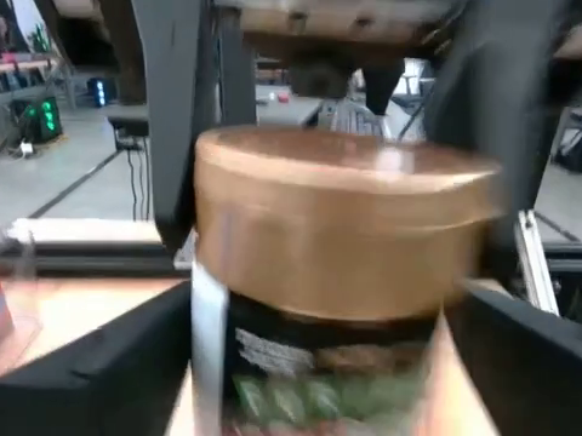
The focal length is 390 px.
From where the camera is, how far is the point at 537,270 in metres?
0.485

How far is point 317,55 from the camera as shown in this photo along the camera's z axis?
140 millimetres

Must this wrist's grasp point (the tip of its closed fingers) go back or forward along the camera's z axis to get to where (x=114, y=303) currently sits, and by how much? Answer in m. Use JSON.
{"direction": "forward", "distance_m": 0.352}

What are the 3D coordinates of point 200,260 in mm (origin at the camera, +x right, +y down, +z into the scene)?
(-18, 9, 79)

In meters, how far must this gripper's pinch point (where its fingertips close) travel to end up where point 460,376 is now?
0.343

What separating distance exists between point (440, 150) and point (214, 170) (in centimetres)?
5.4

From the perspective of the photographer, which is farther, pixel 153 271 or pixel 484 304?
pixel 153 271

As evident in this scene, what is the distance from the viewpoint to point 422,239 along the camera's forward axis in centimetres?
6.5

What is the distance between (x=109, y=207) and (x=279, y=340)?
2.885 metres

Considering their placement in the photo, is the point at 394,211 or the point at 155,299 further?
the point at 155,299

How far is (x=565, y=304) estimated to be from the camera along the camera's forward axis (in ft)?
1.848

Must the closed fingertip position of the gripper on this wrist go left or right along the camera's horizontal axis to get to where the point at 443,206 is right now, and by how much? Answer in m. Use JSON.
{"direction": "right", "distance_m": 0.017}

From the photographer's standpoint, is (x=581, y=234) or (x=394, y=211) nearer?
(x=394, y=211)

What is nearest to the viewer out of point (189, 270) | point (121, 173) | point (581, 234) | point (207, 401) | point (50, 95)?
point (207, 401)

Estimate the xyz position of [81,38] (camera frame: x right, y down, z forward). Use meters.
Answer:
(-0.074, -0.064, 0.137)

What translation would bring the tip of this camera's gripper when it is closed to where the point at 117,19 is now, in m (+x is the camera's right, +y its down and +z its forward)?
(-0.057, -0.077, 0.001)

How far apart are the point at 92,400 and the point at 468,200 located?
0.225ft

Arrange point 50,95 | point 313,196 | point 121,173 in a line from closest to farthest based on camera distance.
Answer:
point 313,196
point 121,173
point 50,95

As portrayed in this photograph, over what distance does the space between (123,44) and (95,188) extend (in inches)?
126.96

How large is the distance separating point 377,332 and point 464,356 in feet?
0.133

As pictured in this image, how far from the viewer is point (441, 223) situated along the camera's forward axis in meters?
0.066

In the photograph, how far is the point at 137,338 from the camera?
71 millimetres

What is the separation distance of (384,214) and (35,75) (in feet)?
17.244

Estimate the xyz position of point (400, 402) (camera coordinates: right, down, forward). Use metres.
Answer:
(0.021, 0.036, 0.076)

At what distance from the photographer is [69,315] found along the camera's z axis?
44.0 cm

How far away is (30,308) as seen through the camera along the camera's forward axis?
0.400 meters

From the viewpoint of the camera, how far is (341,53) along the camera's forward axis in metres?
0.137
